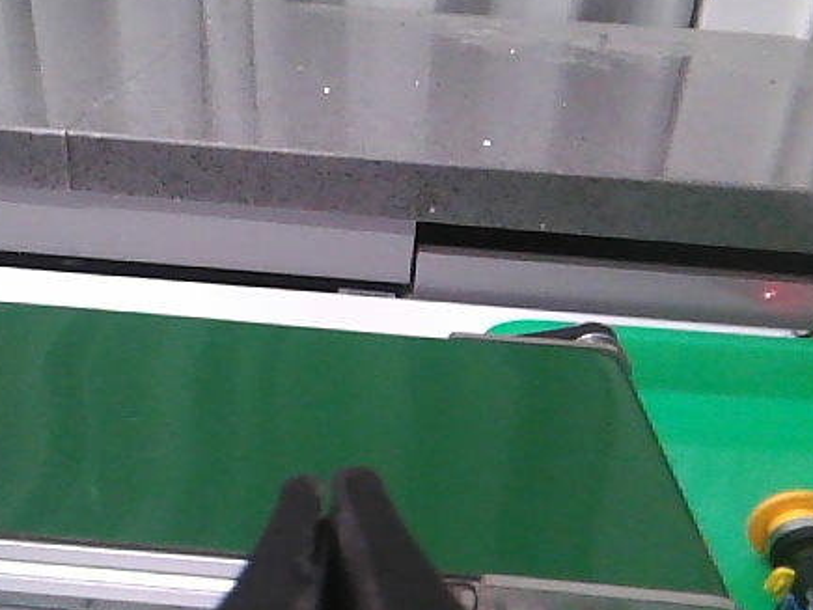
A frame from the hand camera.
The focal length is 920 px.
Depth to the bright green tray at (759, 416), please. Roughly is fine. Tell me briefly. I'd say 19 inches.
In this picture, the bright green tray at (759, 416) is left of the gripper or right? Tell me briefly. Looks like right.
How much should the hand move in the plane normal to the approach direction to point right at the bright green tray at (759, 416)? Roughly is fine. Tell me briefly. You'd move 9 inches to the right and 6 inches down.
